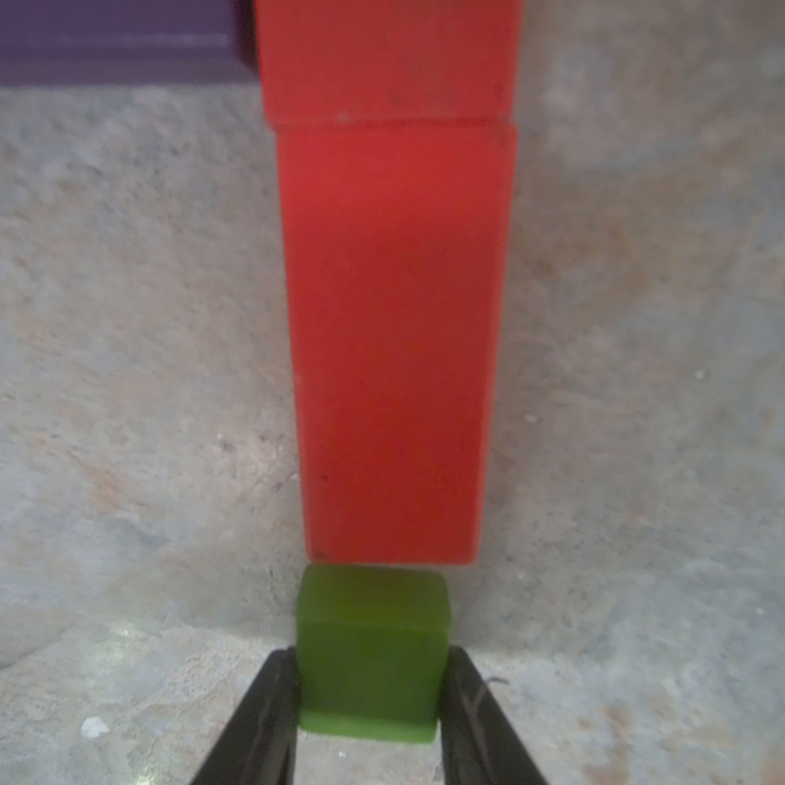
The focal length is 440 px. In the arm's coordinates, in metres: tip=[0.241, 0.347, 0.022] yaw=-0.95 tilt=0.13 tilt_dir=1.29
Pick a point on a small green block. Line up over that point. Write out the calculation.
Small green block: pixel (372, 653)
Where the gripper would land: (370, 663)
Gap right in the image ≈ 0.001 m
Gap up in the image ≈ 0.010 m
Image right, in the arm's axes = (cos(yaw), sin(yaw)) = (cos(-0.95), sin(-0.95)) = (0.582, -0.813)
Image up, in the arm's axes = (-sin(yaw), cos(yaw)) = (0.813, 0.582)
Move = gap right × image right + gap up × image up = 0.001 × (0.582, -0.813) + 0.010 × (0.813, 0.582) = (0.009, 0.005) m
Target = tip + move = (0.241, 0.347) + (0.009, 0.005) = (0.250, 0.352) m
Distance to move = √(0.009² + 0.005²) = 0.010 m
Lined up already (within 0.02 m)? 0.010 < 0.02, so yes
